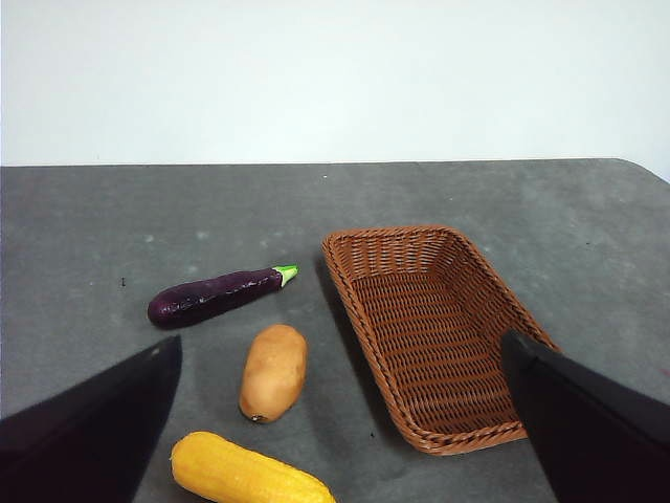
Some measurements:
**Question:** How long is the purple eggplant physically?
**Answer:** 17.3 cm

**Question:** More than 5 cm wide: is that true of the purple eggplant?
**Answer:** No

**Question:** which one is more distant the purple eggplant or the orange-brown potato
**Answer:** The purple eggplant

**Question:** Report the depth value at the yellow corn cob.
**Answer:** 35.2 cm

